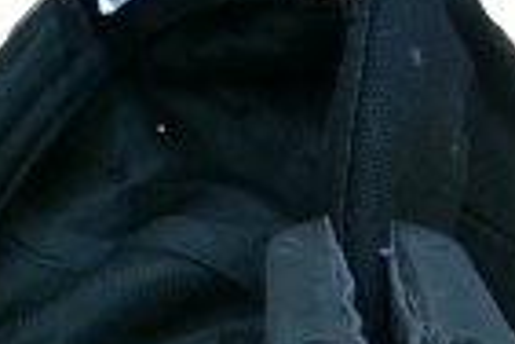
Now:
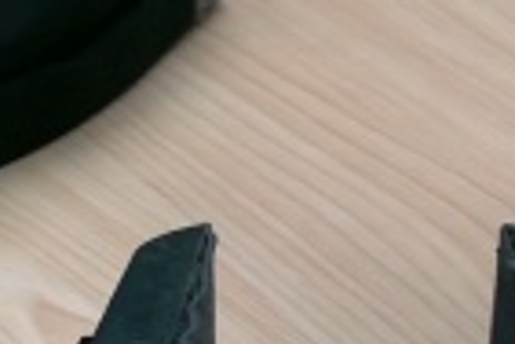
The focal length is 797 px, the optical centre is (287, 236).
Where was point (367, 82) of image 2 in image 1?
hidden
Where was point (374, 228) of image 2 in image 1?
out of view
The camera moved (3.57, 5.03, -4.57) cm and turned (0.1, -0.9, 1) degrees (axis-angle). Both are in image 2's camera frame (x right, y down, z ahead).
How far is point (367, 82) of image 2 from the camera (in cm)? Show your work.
Same point in image 1: hidden, so can't triangulate
Estimated depth ≈ 30.6 cm
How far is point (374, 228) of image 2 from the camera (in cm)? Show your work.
Same point in image 1: out of view, so can't triangulate
Estimated depth ≈ 25.0 cm
